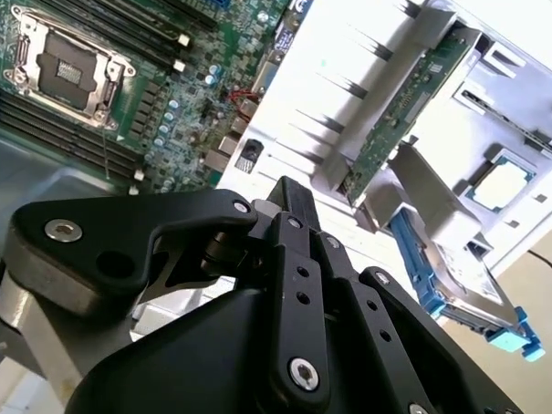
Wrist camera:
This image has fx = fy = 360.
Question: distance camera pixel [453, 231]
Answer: 25.1 cm

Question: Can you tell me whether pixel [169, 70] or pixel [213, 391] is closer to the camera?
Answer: pixel [213, 391]

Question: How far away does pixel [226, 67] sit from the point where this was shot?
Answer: 31.3 cm

